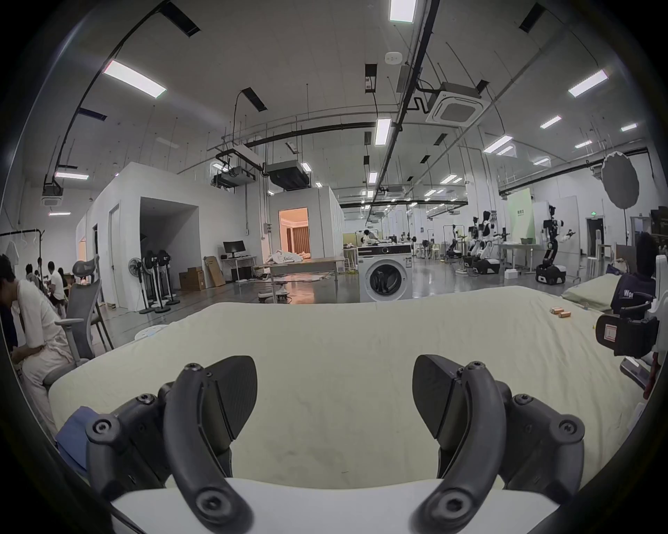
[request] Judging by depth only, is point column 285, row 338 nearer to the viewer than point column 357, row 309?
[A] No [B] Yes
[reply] [B]
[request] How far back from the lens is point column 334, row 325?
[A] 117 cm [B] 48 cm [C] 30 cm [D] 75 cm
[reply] [D]
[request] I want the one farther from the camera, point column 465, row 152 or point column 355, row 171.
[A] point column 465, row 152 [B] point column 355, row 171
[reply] [B]
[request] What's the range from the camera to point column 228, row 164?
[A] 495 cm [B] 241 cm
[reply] [A]
